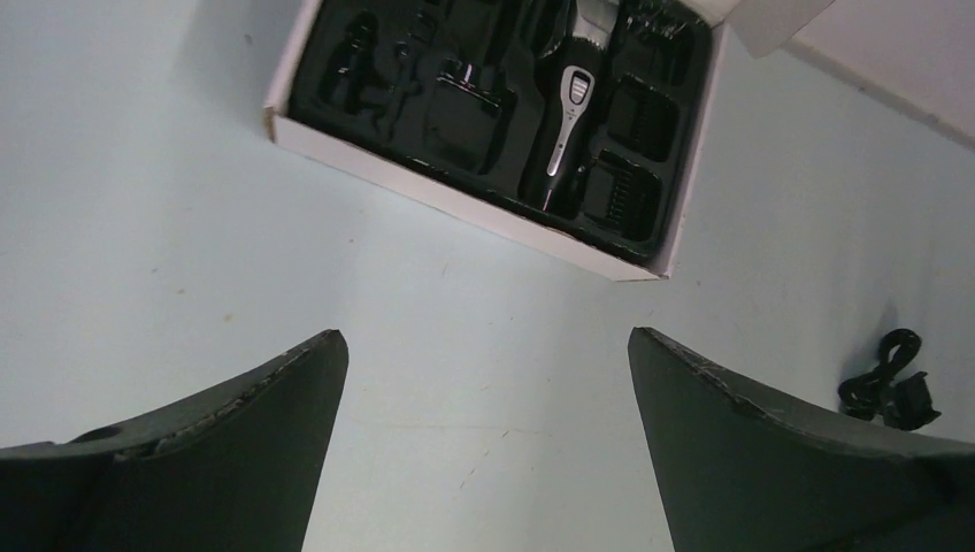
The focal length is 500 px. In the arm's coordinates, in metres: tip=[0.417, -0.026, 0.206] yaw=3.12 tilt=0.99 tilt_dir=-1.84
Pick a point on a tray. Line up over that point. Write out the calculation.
Tray: pixel (460, 177)
Where the gripper would land: (385, 326)
Offset right in the picture: about 0.034 m
Offset up in the picture: about 0.089 m
Picture right, in the arm's axes = (cos(yaw), sin(yaw)) = (cos(3.12), sin(3.12)) = (-1.000, 0.022)
Picture up, in the arm's axes = (-sin(yaw), cos(yaw)) = (-0.022, -1.000)
Move = offset right * picture right + offset up * picture up = 0.034 * (-1.000, 0.022) + 0.089 * (-0.022, -1.000) = (-0.036, -0.088) m
New position = tip + move = (0.417, -0.026) + (-0.036, -0.088) = (0.381, -0.114) m
Distance to move = sqrt((-0.036)^2 + (-0.088)^2) = 0.095 m
Already lined up (within 0.02 m)? 0.095 >= 0.02, so no
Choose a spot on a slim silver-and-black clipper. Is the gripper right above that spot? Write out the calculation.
Slim silver-and-black clipper: pixel (567, 127)
Where the gripper would land: (385, 326)
Offset right in the picture: about 0.110 m
Offset up in the picture: about 0.132 m
Picture right, in the arm's axes = (cos(yaw), sin(yaw)) = (cos(3.12), sin(3.12)) = (-1.000, 0.022)
Picture up, in the arm's axes = (-sin(yaw), cos(yaw)) = (-0.022, -1.000)
Move = offset right * picture right + offset up * picture up = 0.110 * (-1.000, 0.022) + 0.132 * (-0.022, -1.000) = (-0.113, -0.130) m
New position = tip + move = (0.417, -0.026) + (-0.113, -0.130) = (0.304, -0.156) m
Distance to move = sqrt((-0.113)^2 + (-0.130)^2) = 0.172 m
Lined up (within 0.02 m)? 0.172 >= 0.02, so no
